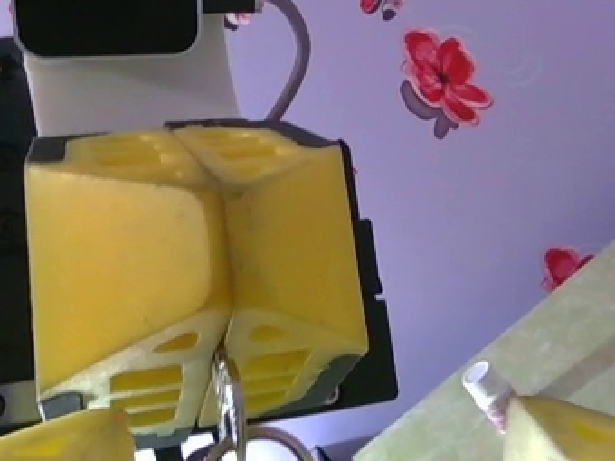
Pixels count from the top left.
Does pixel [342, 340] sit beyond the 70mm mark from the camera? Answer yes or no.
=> yes
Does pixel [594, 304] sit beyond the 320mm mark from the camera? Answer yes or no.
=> yes
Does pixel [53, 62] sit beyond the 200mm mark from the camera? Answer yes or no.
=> no
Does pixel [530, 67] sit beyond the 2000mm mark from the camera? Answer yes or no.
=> no
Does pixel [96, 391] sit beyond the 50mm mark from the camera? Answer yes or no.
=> yes
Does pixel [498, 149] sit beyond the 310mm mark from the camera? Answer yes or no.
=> yes
